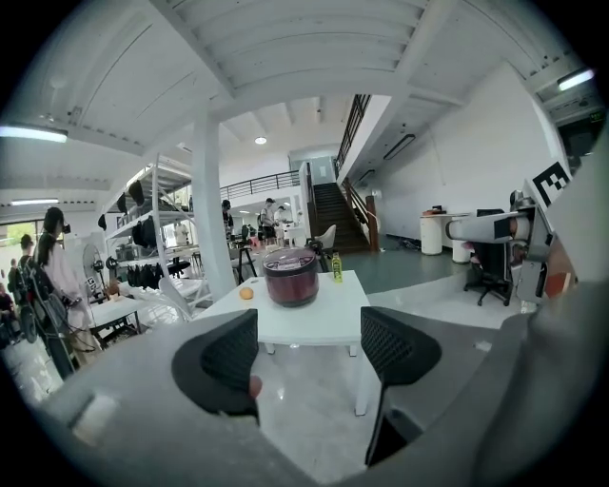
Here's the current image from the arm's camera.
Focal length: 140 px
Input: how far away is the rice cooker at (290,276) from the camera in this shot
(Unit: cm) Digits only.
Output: 52.6
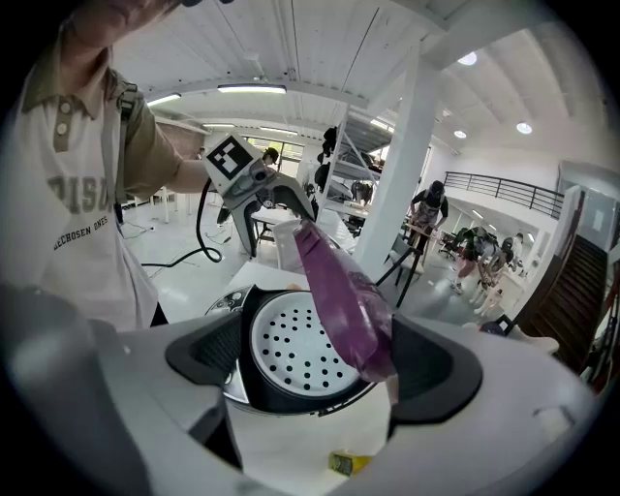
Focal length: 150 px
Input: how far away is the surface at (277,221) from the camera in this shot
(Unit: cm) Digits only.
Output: 176.5
